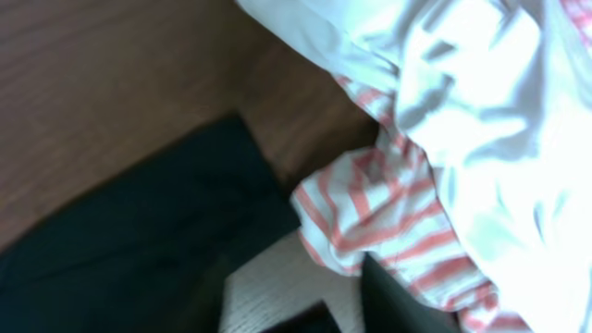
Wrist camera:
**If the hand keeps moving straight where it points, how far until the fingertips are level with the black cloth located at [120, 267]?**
0.090 m in the pointing direction.

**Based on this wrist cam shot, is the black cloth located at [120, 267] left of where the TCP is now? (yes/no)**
yes

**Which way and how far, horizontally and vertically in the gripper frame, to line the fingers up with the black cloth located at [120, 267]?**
It's 0.124 m left and 0.084 m down.

